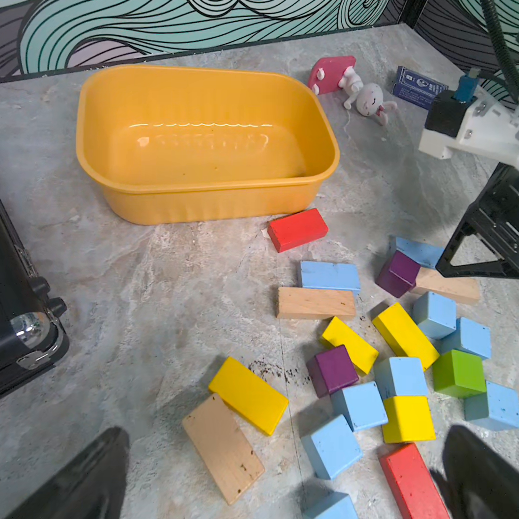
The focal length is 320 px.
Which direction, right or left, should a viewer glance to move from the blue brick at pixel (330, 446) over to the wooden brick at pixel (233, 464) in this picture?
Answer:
Left.
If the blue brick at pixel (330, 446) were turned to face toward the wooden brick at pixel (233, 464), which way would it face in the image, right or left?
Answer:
Left.
